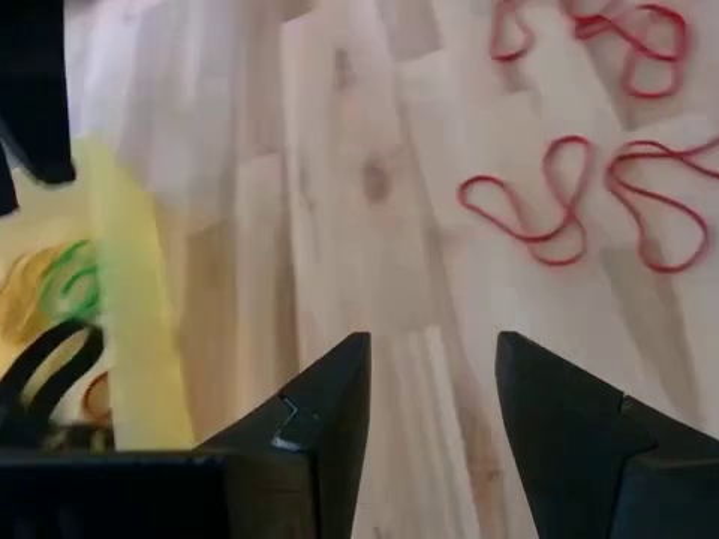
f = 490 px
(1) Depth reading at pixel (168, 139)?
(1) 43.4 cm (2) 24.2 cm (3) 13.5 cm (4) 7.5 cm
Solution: (1)
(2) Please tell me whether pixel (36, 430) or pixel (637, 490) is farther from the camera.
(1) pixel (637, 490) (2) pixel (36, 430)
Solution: (2)
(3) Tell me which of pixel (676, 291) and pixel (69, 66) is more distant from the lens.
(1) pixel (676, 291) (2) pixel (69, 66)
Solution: (2)
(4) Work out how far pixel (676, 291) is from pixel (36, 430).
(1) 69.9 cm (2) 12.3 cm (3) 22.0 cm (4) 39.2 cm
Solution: (4)
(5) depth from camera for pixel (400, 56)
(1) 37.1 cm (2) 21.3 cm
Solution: (1)
